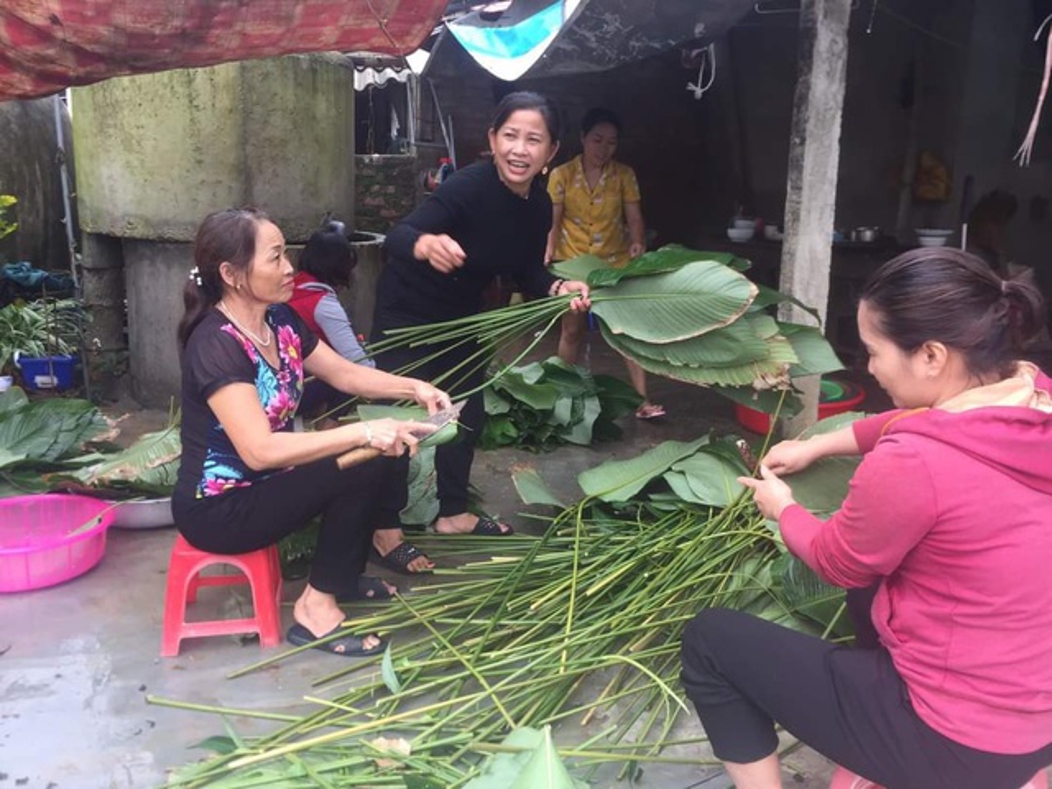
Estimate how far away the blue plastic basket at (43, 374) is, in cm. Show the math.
Opposite edges: (18, 371), (76, 372)
True size ~ 31.8 cm
Apparent size = sqrt((76 - 18)**2 + (372 - 371)**2) = 58 px
Focal length ~ 900 px
Depth = focal length * true size / apparent size = 900 * 31.8 / 58 = 493.4 cm
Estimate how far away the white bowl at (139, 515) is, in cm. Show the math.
Opposite edges: (114, 516), (172, 513)
True size ~ 21.4 cm
Apparent size = sqrt((172 - 114)**2 + (516 - 513)**2) = 58 px
Depth = focal length * true size / apparent size = 900 * 21.4 / 58 = 332.1 cm
